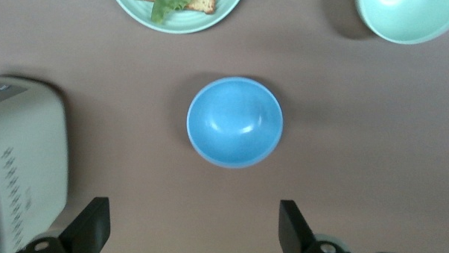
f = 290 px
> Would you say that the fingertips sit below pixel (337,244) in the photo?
No.
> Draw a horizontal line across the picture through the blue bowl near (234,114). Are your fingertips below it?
Yes.
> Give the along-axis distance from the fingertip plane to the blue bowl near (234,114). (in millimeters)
288 mm.
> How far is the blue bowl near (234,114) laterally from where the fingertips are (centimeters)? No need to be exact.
4 cm to the right.
